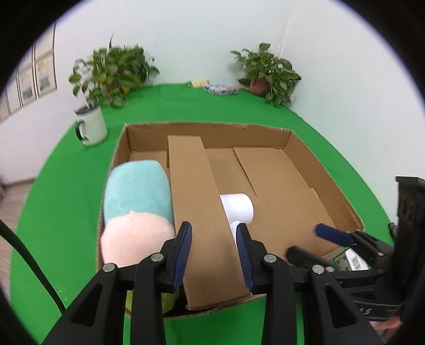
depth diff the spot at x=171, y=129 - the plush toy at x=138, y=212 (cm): 20.9
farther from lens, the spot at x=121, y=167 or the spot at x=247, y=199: spot at x=247, y=199
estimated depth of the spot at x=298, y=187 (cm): 38.1
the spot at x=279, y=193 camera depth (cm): 35.1
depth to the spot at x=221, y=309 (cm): 12.5
